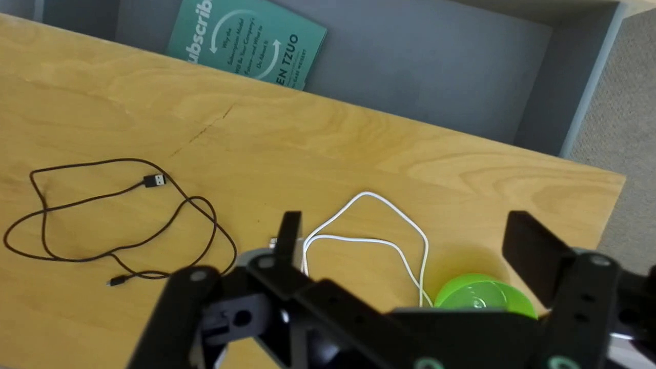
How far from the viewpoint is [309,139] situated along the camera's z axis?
0.45 meters

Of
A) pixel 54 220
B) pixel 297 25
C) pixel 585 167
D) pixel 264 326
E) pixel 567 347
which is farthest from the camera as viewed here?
pixel 297 25

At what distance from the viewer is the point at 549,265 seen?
128mm

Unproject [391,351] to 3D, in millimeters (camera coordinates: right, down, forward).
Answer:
(12, 32, 72)

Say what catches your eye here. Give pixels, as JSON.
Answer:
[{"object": "dark cable", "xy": [71, 257]}]

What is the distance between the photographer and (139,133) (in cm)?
46.3

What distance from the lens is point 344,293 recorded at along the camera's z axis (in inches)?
3.65

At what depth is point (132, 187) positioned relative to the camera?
1.564 feet

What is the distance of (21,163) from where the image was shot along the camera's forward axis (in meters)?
0.48

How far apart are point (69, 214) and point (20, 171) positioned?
8.0cm

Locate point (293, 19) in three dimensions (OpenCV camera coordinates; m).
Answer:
(-0.057, -0.270, 0.609)

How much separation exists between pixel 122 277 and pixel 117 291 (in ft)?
0.09

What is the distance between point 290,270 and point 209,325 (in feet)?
0.09

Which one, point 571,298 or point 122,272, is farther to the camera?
point 122,272

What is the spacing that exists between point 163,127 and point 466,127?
18.79 inches

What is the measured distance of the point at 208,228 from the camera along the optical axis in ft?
1.58

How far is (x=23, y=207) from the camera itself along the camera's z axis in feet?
1.61
